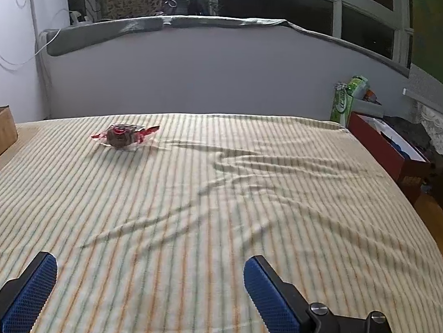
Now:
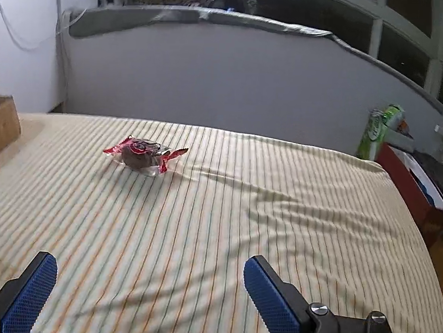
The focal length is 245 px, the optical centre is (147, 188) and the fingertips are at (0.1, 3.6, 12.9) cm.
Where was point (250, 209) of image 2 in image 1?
[216, 162]
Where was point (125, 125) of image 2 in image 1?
[107, 119]
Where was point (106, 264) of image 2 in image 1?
[102, 211]
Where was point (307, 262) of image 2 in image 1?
[270, 194]
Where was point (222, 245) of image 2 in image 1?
[194, 188]
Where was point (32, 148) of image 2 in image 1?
[30, 145]
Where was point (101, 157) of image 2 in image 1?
[90, 143]
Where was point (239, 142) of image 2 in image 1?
[203, 119]
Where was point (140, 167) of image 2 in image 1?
[123, 146]
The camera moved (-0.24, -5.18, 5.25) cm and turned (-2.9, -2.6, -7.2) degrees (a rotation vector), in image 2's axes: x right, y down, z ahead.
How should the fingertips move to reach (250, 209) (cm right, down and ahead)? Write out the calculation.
Match in image 1: (216, 162)
Lens distortion: small
With the camera's turn undone = (216, 162) rotated by (2.9, 2.6, 7.2) degrees = (232, 159)
Parallax in y = 159 − 209 = -50 px
Pixels from centre = 159 − 188 = -29 px
Depth = (focal length × move down − pixels from centre × move ahead) / parallax = (245 × (-5.18) − (-29) × 5.25) / (-50) = (-1269.1 − (-152.25)) / (-50) = -1116.85 / (-50) = 22.3 cm
Right of the camera ≈ 10.1 cm
Down from the camera ≈ 2.0 cm
From the fingertips = (right, down, depth) − fingertips = (10.1, 2.0, 22.3) − (0.1, 3.6, 12.9) = (10.0, -1.6, 9.4) cm
Between the fingers? no
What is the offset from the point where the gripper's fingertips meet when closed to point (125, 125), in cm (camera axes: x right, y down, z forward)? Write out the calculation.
Match in image 1: (107, 119)
Lens distortion: too large to triangulate
Depth by eye ≈ 34.5 cm
Right of the camera ≈ -3.2 cm
Down from the camera ≈ -9.1 cm
From the fingertips = (right, down, depth) − fingertips = (-3.2, -9.1, 34.5) − (0.1, 3.6, 12.9) = (-3.3, -12.7, 21.6) cm
Between the fingers? no
